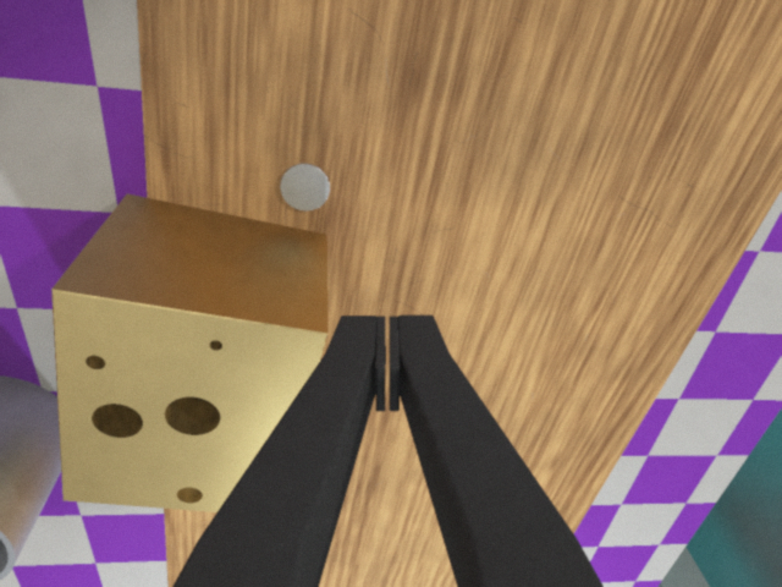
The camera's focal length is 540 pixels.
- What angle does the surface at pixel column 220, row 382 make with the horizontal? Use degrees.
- About 0 degrees
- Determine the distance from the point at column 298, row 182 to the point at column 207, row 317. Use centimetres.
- About 8.5 centimeters
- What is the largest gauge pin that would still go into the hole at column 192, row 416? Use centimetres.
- About 2.1 centimeters
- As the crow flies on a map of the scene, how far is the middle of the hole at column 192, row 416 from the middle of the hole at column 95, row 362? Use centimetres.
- About 4.0 centimeters
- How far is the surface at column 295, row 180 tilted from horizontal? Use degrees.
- About 0 degrees
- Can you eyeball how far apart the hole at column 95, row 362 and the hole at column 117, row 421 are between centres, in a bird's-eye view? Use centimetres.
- About 2.9 centimeters
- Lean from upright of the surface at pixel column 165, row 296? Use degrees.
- About 0 degrees
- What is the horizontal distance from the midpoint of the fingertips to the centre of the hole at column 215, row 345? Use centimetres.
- About 6.6 centimeters
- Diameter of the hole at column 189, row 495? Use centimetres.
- About 1.1 centimeters
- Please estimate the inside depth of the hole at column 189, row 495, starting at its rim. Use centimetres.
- About 0.4 centimeters
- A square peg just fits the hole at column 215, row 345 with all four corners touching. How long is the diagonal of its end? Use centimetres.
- About 0.5 centimeters
